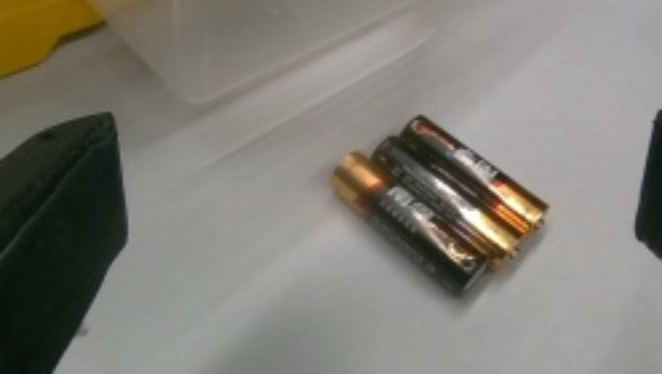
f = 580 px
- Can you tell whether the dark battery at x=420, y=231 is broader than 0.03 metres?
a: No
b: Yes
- a
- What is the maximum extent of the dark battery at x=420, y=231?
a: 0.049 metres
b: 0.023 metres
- a
